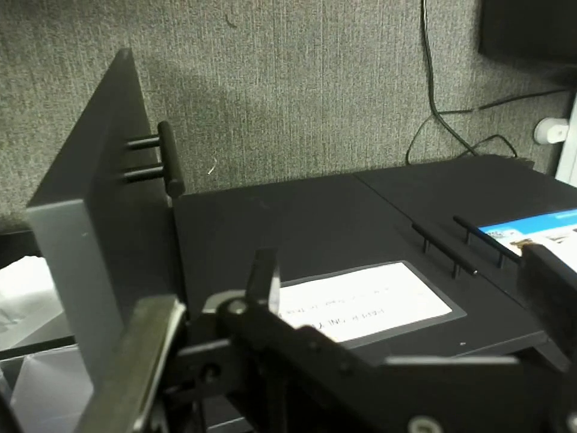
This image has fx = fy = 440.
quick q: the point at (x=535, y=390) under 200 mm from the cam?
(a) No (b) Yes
b
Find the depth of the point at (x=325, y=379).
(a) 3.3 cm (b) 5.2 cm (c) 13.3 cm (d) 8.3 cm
d
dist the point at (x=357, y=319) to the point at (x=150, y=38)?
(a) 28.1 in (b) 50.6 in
a
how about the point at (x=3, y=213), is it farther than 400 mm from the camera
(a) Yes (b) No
a
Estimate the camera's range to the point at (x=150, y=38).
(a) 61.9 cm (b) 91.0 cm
b
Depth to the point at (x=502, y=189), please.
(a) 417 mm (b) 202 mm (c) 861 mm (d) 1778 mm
c
